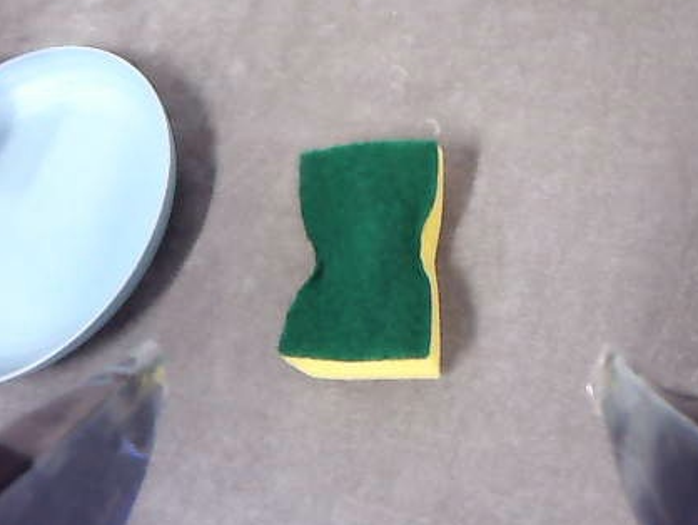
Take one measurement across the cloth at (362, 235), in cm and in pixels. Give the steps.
Real span: about 10.3 cm
Opposite edges: (360, 378), (364, 143)
Span in pixels = sqrt((364 - 360)^2 + (378 - 143)^2) = 235 px
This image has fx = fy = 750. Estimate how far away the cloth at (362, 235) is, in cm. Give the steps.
Depth = focal length * real span / span in pixels = 750 * 10.3 / 235 = 32.9 cm
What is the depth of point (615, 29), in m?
0.361
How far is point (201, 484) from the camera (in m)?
0.340
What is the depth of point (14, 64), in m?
0.450
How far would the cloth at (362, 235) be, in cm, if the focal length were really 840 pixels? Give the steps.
Depth = focal length * real span / span in pixels = 840 * 10.3 / 235 = 36.8 cm
